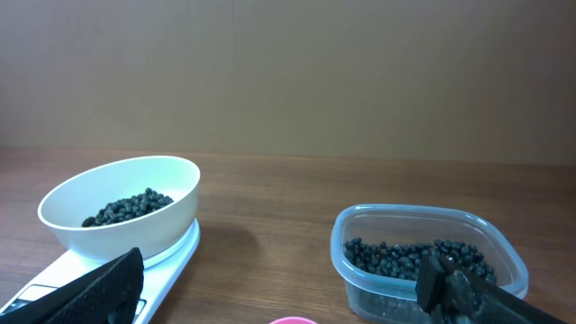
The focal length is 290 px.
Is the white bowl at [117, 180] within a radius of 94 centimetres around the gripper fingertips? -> yes
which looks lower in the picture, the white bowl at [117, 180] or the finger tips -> the finger tips
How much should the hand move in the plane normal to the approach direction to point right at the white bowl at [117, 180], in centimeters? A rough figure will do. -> 23 to the left, 12 down
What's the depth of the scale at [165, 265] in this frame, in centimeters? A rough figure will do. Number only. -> 33
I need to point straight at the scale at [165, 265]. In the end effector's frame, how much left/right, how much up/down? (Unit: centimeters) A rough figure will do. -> 14 to the left, 17 down
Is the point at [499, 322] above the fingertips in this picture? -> no
